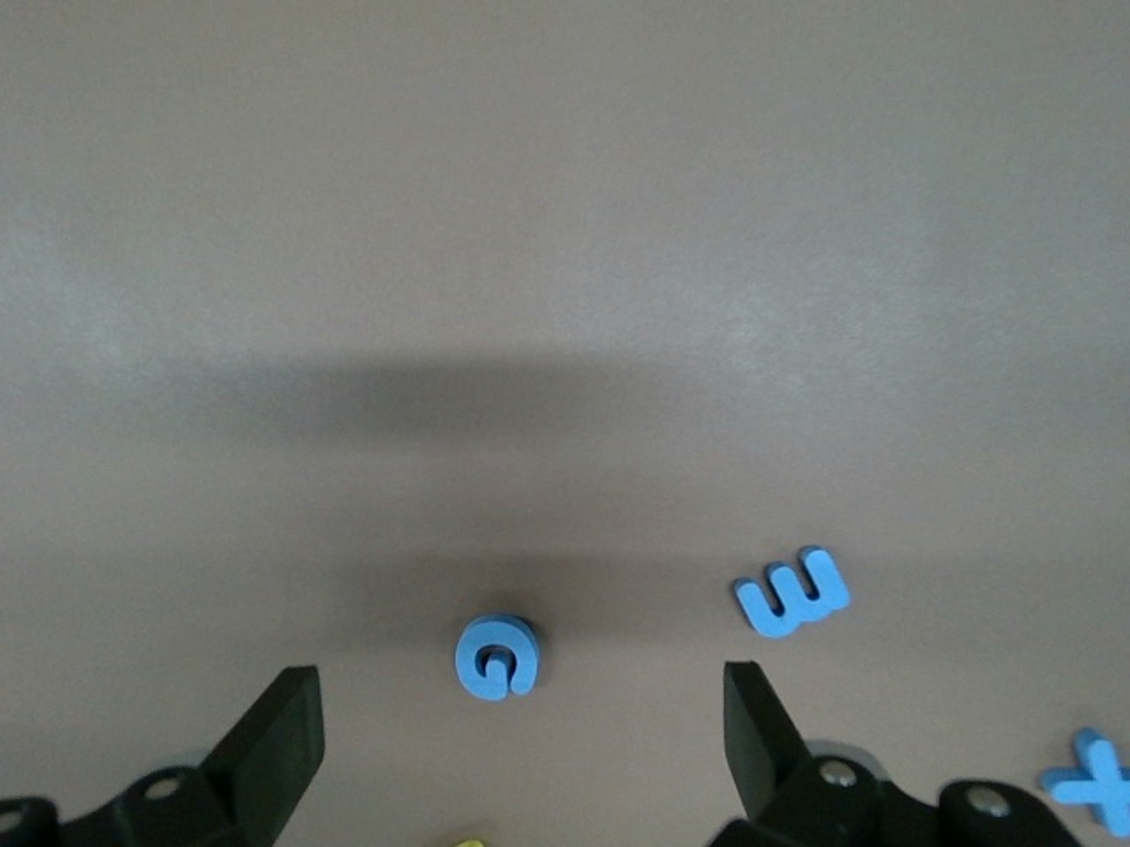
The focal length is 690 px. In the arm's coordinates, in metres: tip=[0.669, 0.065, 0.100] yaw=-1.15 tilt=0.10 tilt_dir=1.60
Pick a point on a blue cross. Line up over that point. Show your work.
Blue cross: at (1100, 784)
Where the gripper would land: (562, 562)
Gap right in the image ≈ 0.196 m
Gap up in the image ≈ -0.080 m
Image right, in the arm's axes = (cos(yaw), sin(yaw)) = (cos(-1.15), sin(-1.15)) = (0.408, -0.913)
Image up, in the arm's axes = (-sin(yaw), cos(yaw)) = (0.913, 0.408)
Move = gap right · image right + gap up · image up = 0.196 · (0.408, -0.913) + (-0.080) · (0.913, 0.408) = (0.007, -0.212) m
New position = tip + move = (0.669, 0.065) + (0.007, -0.212) = (0.676, -0.147) m
Distance to move = √(0.007² + (-0.212)²) = 0.212 m
Lined up to begin with (within 0.02 m)? 0.212 ≥ 0.02, so no
